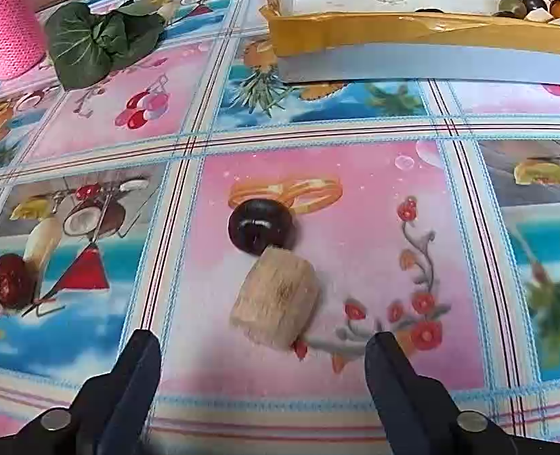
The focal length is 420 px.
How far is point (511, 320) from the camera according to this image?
140 millimetres

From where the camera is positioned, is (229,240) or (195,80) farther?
(195,80)

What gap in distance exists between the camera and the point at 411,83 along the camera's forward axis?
23.8 cm

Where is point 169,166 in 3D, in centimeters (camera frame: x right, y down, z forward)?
(-6.1, -3.4, 22.3)

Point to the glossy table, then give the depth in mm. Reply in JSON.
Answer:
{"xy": [335, 141], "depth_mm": 214}

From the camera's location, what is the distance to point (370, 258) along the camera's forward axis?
0.168m

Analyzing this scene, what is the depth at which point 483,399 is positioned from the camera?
125mm

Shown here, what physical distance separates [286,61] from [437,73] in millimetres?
93

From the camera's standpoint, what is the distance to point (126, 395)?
8.6 centimetres

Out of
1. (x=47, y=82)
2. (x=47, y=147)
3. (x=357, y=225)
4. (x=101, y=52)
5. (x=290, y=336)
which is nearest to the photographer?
(x=290, y=336)

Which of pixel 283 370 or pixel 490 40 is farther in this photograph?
pixel 490 40

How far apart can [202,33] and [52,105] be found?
5.73 inches

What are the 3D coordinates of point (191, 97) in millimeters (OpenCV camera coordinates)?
(-58, -87, 264)

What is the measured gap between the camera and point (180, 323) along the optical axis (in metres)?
0.164

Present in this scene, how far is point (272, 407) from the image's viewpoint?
5.42 inches

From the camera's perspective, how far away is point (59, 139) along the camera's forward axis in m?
0.270

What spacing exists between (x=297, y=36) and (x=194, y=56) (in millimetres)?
117

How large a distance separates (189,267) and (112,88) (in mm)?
199
